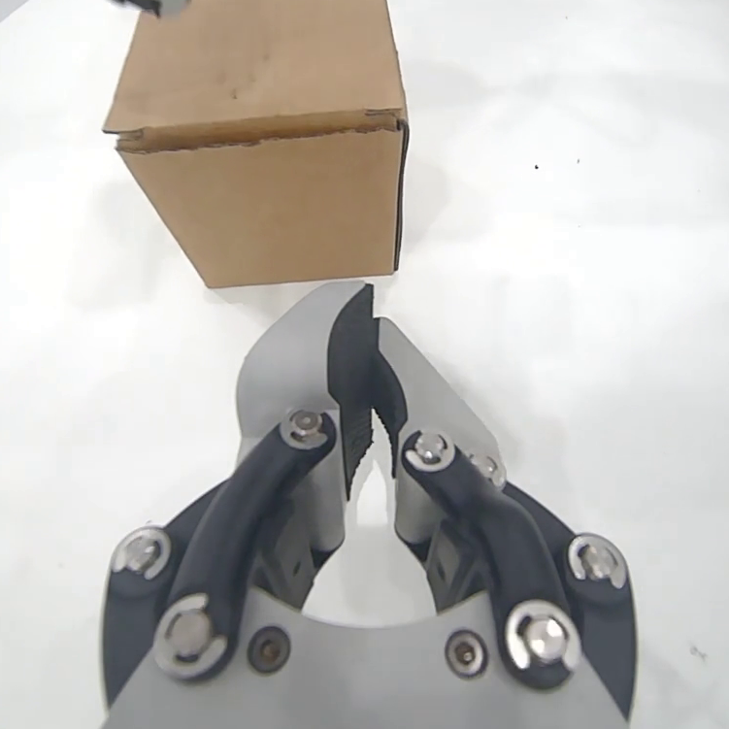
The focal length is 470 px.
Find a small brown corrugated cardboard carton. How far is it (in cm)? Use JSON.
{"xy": [259, 119], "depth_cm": 12.4}
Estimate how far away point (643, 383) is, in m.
0.176
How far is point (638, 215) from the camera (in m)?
0.208
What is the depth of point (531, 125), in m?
0.231
